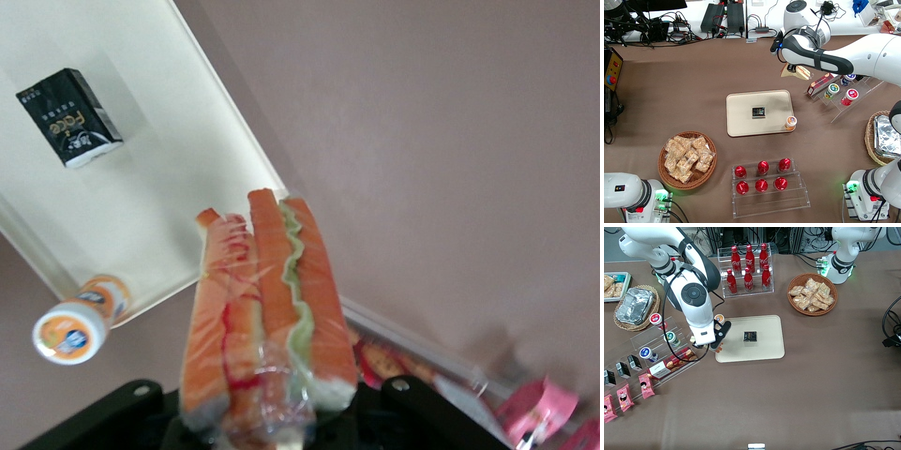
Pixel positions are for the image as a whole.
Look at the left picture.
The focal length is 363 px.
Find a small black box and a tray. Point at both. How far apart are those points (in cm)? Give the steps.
Small black box: at (71, 116), depth ≈ 31.6 cm
Tray: at (159, 217), depth ≈ 38.0 cm
Offset in the image plane ≈ 10.2 cm
Depth offset = 38.0 − 31.6 = 6.4 cm
Straight-line distance = √(offset in the image plane² + depth offset²) = √(10.2² + 6.4²) = 12.0 cm
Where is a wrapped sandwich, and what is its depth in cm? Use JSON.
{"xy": [268, 314], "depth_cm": 9.4}
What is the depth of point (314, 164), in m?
0.384
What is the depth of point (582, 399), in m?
0.495
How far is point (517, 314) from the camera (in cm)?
45.3
